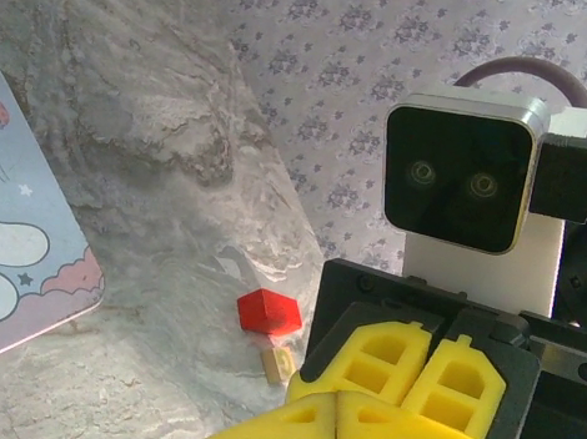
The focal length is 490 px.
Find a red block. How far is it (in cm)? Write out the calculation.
Position in the image: (267, 312)
Edges: (265, 334), (274, 292)
Span in the image = √((274 - 265)² + (334 - 292)²) = 43 px
Real span ≈ 4.1 cm
Distance from the camera = focal length · real span / span in the image = 490 · 4.1 / 43 = 46.7 cm
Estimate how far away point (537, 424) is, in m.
0.147
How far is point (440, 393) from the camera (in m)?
0.117
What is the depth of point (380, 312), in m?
0.146
